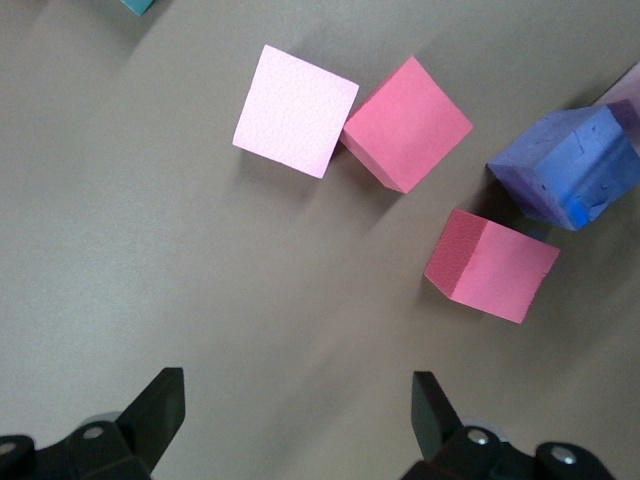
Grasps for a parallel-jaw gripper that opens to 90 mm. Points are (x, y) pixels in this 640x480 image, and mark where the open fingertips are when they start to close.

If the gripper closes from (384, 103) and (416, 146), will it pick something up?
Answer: No

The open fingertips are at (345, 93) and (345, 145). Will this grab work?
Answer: No

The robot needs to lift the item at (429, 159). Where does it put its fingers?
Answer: [[343, 69], [347, 167]]

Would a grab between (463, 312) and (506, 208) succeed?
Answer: Yes

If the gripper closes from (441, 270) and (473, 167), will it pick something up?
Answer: No

